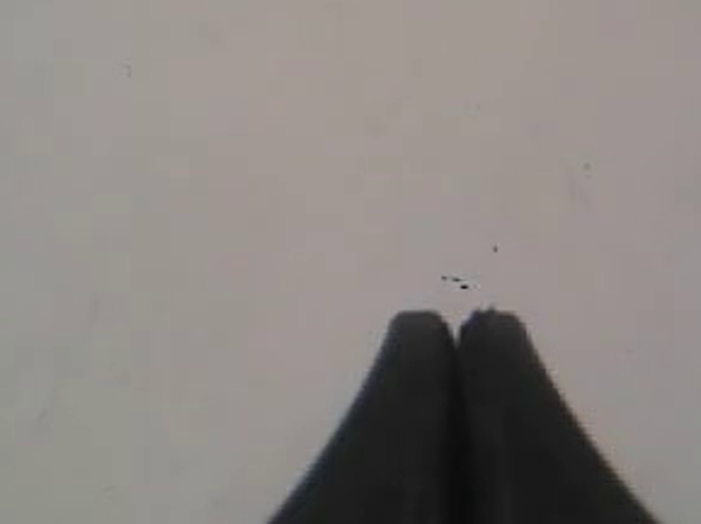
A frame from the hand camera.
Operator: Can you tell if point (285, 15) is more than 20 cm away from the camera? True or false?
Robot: true
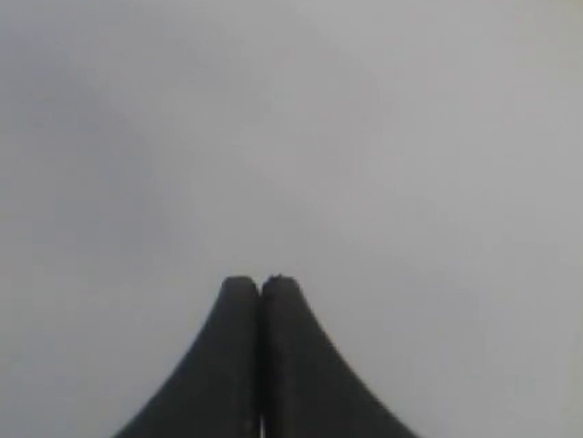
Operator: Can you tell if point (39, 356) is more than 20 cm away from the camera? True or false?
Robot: false
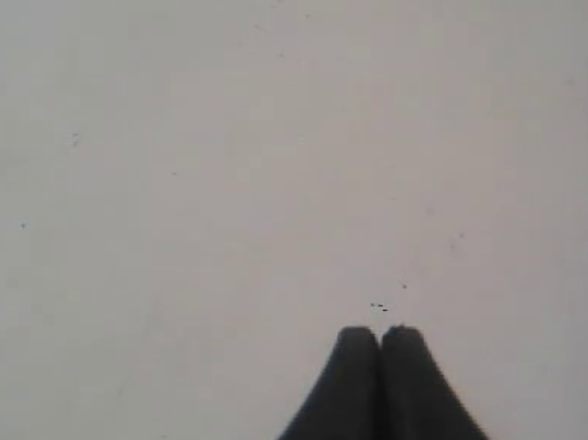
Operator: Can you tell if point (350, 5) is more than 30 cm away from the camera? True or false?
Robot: true
